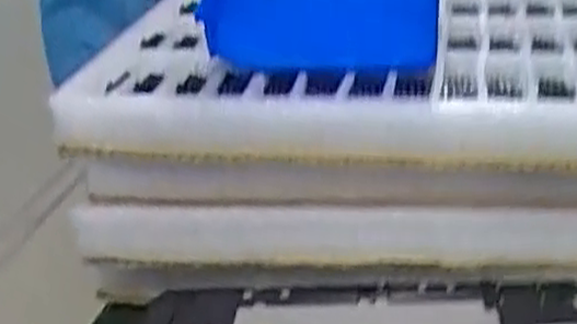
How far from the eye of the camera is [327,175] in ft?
1.476

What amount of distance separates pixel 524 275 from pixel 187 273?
0.598ft

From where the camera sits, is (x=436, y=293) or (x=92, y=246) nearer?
(x=436, y=293)

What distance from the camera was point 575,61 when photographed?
493 mm

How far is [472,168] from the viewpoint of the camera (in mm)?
438

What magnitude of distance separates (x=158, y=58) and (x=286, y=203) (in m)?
0.128

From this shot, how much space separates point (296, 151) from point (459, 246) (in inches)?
3.90

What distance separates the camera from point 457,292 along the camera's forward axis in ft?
1.462

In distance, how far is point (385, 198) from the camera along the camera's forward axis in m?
0.452

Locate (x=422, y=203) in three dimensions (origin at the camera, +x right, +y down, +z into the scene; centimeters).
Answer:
(7.0, 2.1, 45.1)

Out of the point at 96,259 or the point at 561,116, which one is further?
the point at 96,259

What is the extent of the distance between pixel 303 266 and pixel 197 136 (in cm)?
9.0

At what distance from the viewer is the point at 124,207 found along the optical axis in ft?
1.583

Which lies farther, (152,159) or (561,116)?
(152,159)

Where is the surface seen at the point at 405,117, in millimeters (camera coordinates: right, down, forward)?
(58, -22, 429)

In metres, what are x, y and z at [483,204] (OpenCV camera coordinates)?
(0.101, 0.022, 0.445)

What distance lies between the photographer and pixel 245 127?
458 mm

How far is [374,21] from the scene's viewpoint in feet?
1.710

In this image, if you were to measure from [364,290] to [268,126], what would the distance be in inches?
3.93

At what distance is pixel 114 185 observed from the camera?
0.492m

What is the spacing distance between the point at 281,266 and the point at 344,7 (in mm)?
160
